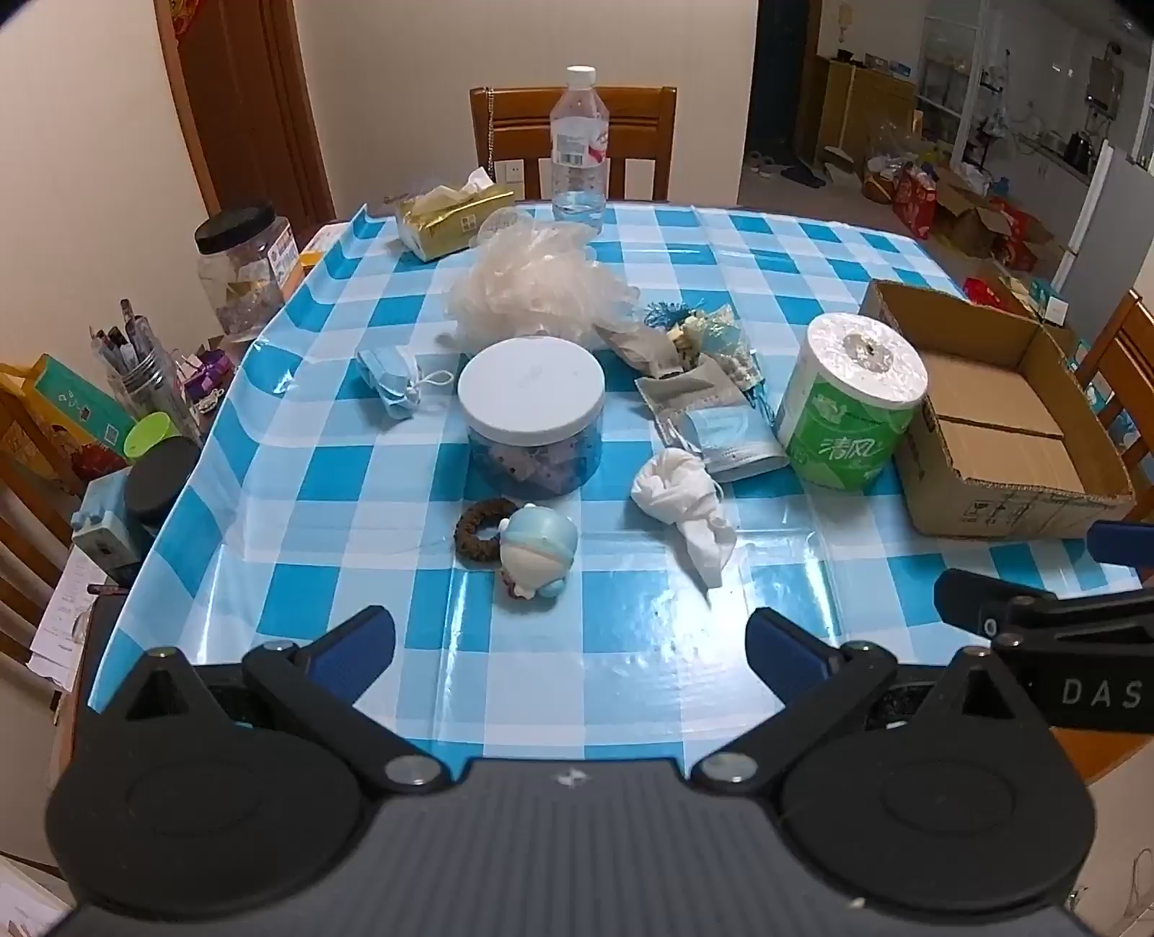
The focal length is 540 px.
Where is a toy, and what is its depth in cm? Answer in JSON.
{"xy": [539, 538], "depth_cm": 31.6}
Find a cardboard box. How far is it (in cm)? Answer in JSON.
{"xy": [1007, 450], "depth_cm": 39.1}
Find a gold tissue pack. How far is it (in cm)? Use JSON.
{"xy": [438, 223], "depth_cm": 58.1}
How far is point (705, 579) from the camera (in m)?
0.335
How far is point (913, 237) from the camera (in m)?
2.480
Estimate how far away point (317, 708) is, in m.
0.072
